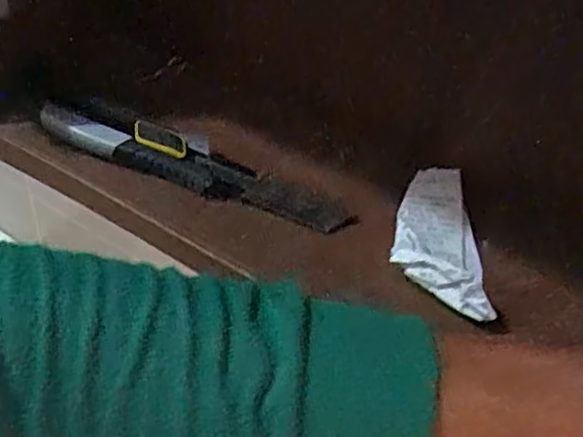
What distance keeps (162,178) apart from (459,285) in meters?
0.158

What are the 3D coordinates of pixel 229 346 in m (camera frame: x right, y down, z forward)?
(-0.022, 0.044, 0.221)

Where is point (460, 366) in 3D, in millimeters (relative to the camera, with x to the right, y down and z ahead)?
(56, 50, 227)

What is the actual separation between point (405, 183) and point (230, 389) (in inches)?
6.98

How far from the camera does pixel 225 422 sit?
211 mm

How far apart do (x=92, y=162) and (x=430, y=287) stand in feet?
0.610

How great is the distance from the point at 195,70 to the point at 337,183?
0.420 feet

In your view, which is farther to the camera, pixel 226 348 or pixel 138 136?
pixel 138 136

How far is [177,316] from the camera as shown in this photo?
22.0 cm

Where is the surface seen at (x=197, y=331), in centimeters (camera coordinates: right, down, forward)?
(-3.3, 3.9, 22.0)

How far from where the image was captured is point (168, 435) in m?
0.209

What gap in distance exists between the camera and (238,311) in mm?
233

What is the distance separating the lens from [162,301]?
220 millimetres

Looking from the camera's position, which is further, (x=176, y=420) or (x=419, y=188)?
(x=419, y=188)

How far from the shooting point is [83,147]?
0.344m

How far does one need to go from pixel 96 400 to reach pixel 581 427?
15.5cm

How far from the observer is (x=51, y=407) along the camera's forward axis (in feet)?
0.657

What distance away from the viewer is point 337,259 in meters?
0.317

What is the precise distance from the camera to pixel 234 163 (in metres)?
0.343

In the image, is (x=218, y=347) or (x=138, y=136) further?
(x=138, y=136)

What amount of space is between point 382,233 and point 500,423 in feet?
0.429
